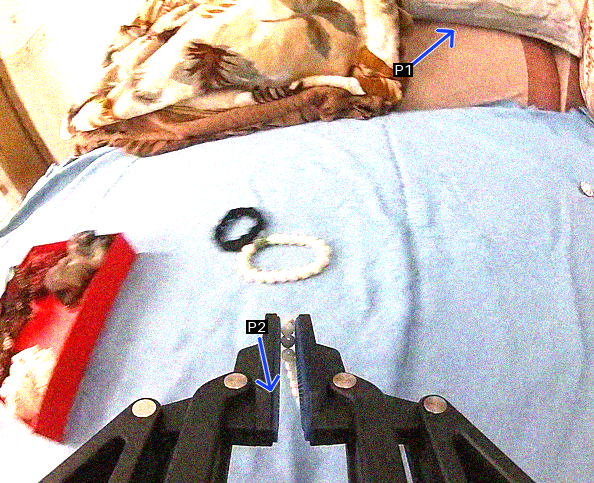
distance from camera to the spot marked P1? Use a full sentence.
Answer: The camera is separated from the spot marked P1 by 13.1 inches.
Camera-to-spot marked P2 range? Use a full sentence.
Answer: The spot marked P2 sits 3.0 inches from the camera.
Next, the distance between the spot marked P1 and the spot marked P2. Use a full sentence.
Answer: In the real scene, the spot marked P1 and the spot marked P2 are separated by 20.8 inches, point to point.
